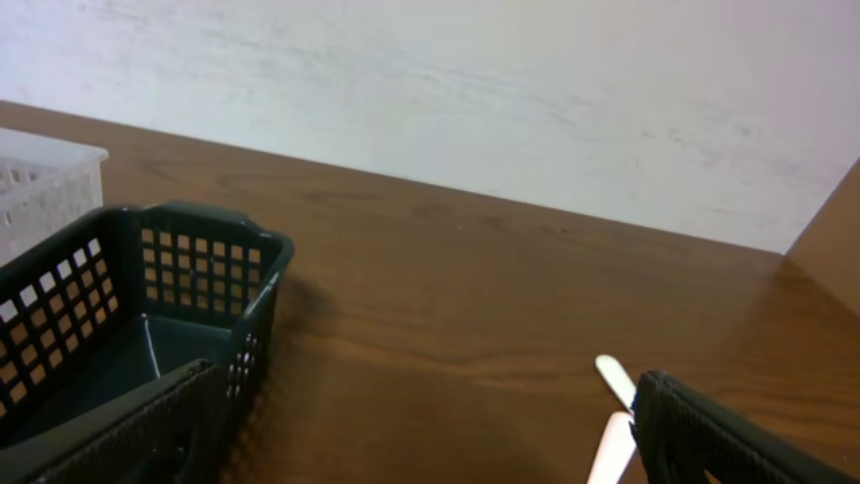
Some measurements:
Best lateral move for the gripper to clear the white container at column 61, row 194: right.
The correct sideways move for the gripper to line up with the black basket at column 139, row 296 is to the left.
Considering only the image's vertical axis, the way the black basket at column 139, row 296 lies from the white container at column 61, row 194 is down.
